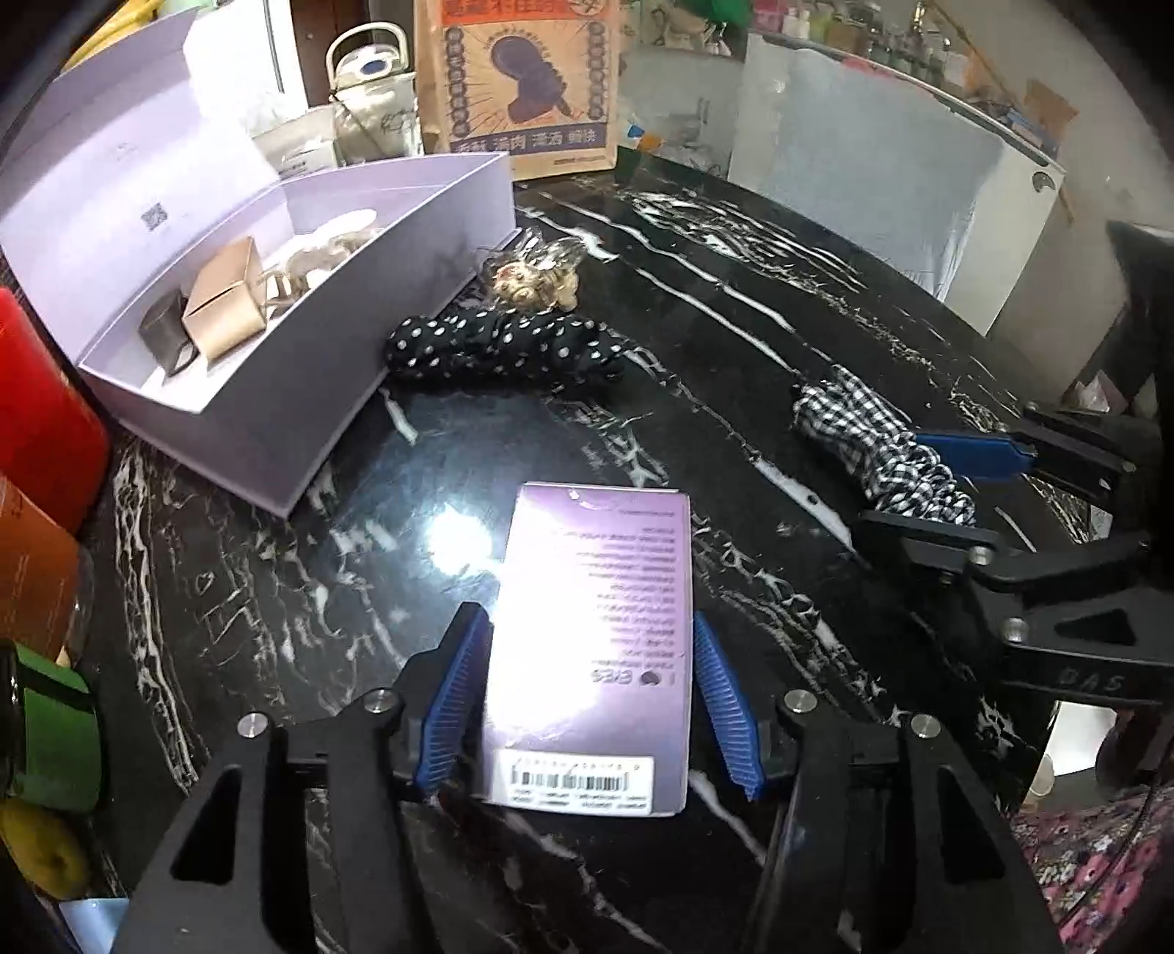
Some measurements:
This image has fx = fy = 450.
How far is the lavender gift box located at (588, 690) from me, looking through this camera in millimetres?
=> approximately 102 mm
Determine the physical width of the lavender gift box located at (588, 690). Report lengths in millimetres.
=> approximately 50 mm
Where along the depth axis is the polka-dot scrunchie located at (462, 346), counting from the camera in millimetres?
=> approximately 164 mm
